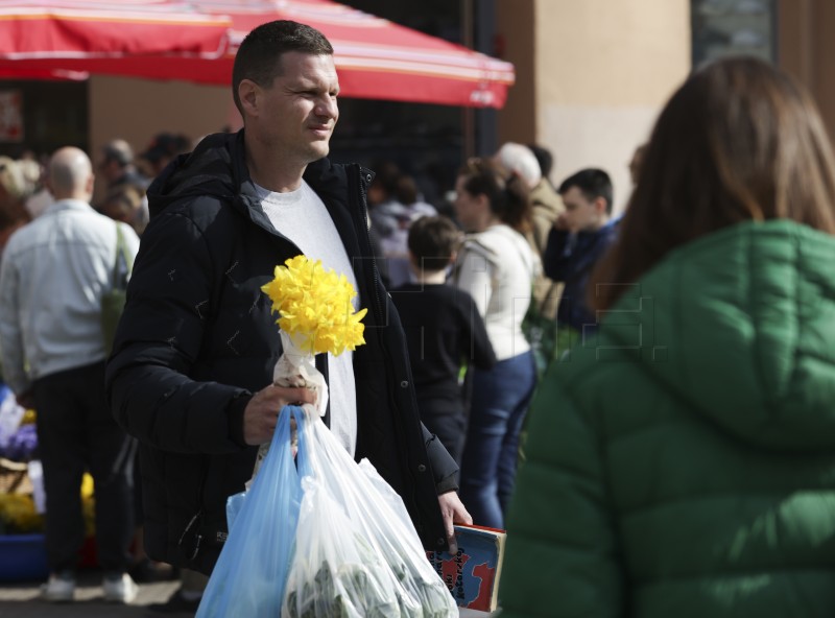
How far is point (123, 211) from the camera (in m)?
16.187
